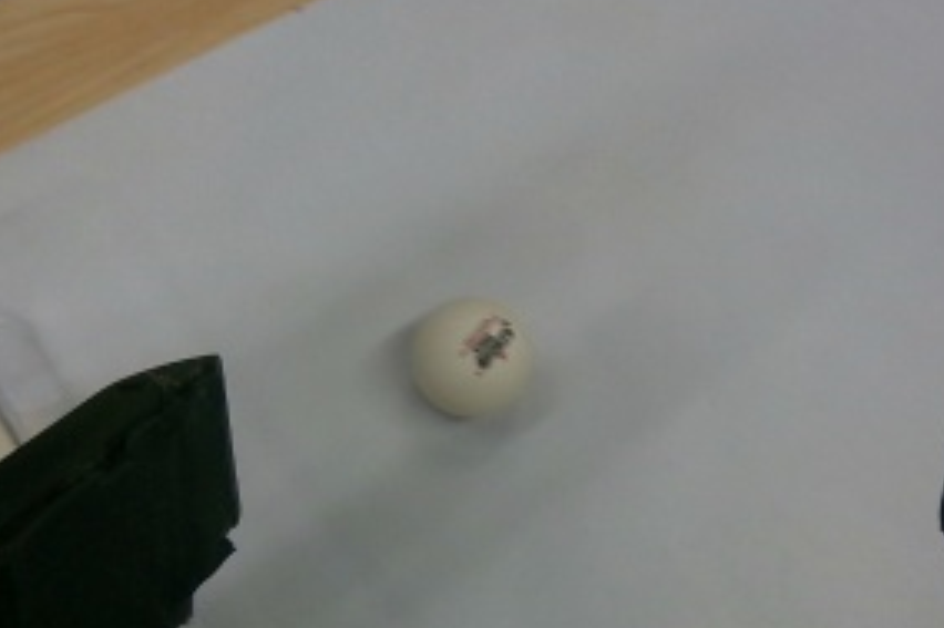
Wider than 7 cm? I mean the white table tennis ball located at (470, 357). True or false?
false

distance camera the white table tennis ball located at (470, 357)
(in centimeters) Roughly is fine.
Relative to the camera, the white table tennis ball located at (470, 357) sits at a depth of 22 cm.

